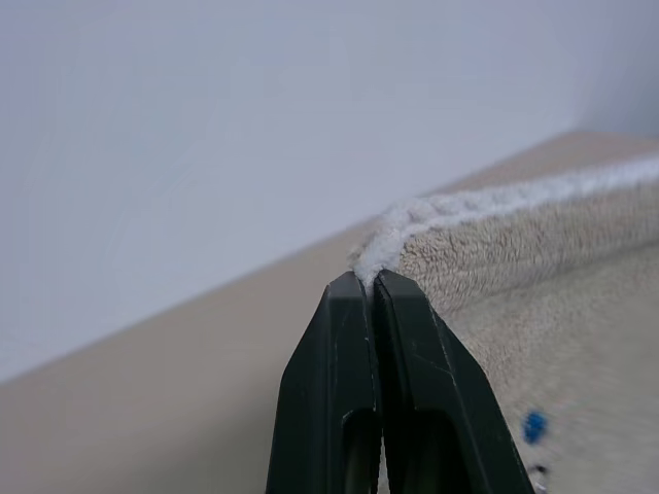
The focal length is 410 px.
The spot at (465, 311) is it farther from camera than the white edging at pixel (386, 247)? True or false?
true
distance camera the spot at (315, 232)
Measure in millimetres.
~521 millimetres
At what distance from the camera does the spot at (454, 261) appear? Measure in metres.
~0.11 metres
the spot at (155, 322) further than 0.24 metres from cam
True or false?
true
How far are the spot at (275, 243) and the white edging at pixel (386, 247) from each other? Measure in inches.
~16 inches
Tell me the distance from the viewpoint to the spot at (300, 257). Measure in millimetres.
~510 millimetres
